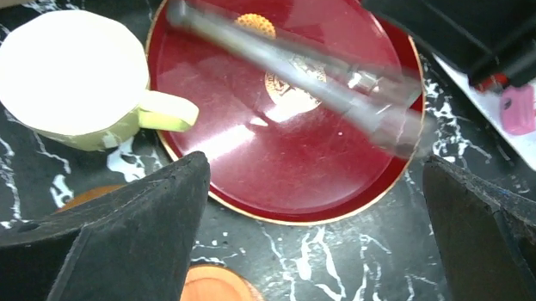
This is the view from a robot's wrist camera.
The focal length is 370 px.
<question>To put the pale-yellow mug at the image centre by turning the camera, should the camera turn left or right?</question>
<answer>Left.</answer>
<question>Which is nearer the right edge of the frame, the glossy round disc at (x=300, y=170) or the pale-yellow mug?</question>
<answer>The glossy round disc.</answer>
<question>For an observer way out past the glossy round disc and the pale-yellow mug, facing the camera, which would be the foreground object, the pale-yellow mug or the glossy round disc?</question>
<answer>The glossy round disc.</answer>
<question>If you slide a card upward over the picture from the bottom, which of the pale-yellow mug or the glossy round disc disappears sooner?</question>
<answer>The glossy round disc.</answer>
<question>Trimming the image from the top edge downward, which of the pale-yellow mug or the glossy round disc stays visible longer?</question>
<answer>The glossy round disc.</answer>
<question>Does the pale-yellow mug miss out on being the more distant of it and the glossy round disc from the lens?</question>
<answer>Yes.</answer>
